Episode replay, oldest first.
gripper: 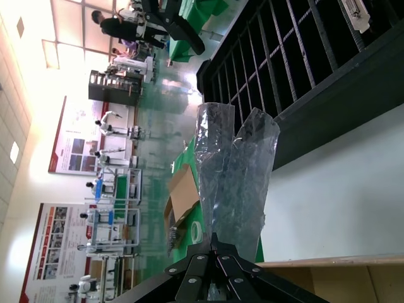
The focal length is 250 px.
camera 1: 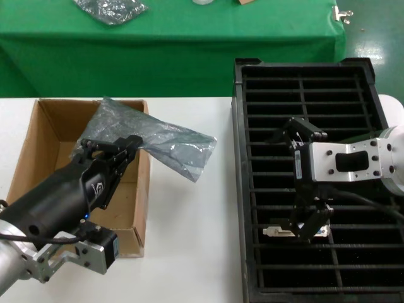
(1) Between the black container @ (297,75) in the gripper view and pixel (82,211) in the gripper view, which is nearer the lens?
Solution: That's the black container @ (297,75) in the gripper view.
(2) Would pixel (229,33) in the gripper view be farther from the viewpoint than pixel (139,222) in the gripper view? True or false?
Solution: false
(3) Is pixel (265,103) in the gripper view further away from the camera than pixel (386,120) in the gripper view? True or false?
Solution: true
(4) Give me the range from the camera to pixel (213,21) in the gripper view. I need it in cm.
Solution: Close to 180.7 centimetres.
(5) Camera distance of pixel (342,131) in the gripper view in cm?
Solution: Close to 44.2 centimetres.
